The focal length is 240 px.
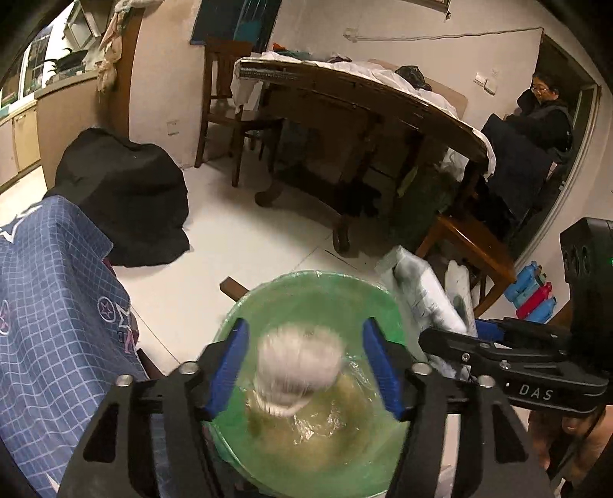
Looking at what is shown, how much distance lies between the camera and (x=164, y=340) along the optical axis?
0.603 m

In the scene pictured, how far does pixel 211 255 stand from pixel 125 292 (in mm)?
608

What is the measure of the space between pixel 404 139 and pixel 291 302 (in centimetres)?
158.7

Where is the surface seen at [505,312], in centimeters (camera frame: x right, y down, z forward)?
(128.7, 32.1, 108.3)

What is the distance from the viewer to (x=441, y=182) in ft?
3.660

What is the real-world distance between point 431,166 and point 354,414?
1.382 m

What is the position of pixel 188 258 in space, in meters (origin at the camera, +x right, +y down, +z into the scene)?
(-0.468, -0.017, 0.859)

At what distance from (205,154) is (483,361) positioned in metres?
1.792

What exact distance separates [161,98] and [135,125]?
8.58 inches

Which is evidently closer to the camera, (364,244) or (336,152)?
(336,152)

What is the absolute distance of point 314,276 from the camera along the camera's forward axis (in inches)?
10.45

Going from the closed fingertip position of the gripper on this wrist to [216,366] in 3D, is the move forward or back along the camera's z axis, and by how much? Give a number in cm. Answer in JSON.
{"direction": "back", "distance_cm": 5.4}

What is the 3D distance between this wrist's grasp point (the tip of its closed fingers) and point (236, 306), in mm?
102

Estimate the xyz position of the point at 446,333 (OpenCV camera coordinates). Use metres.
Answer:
(0.088, 0.045, 0.124)

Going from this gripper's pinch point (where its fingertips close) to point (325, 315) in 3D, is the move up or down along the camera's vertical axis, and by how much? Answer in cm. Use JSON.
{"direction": "down", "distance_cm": 3.4}

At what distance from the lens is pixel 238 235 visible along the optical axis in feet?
3.357

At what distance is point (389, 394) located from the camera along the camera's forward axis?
0.235ft

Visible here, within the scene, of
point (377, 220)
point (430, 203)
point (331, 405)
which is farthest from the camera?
point (377, 220)

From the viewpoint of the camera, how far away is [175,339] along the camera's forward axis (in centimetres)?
61.7

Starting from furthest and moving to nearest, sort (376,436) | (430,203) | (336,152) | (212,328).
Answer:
(430,203) > (336,152) > (212,328) > (376,436)

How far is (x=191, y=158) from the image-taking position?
138.8cm

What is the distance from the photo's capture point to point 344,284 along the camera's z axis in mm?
277

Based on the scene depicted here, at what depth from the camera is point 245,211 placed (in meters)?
1.165

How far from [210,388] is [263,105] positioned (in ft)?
3.151

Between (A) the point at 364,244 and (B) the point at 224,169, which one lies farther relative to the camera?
(B) the point at 224,169

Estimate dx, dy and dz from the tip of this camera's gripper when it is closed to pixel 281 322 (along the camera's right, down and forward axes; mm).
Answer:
(-30, 40, 154)

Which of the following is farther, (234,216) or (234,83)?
(234,216)
